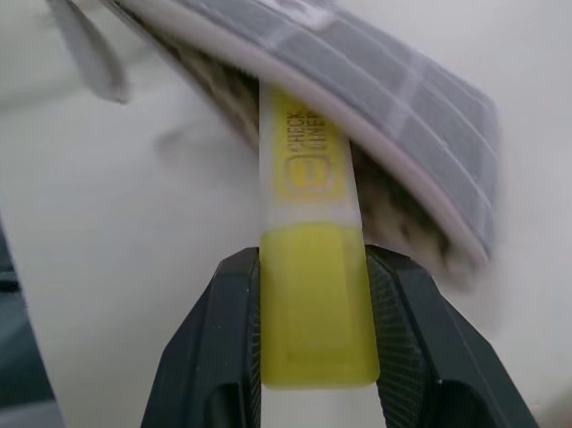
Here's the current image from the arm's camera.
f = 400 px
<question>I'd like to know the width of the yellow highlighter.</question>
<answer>0.023 metres</answer>
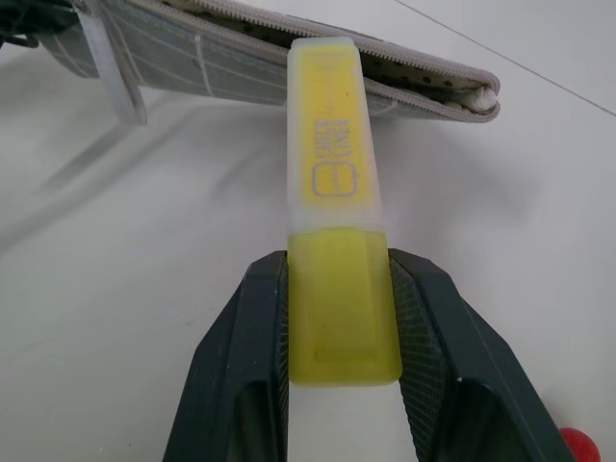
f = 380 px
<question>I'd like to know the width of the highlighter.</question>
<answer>0.022 metres</answer>
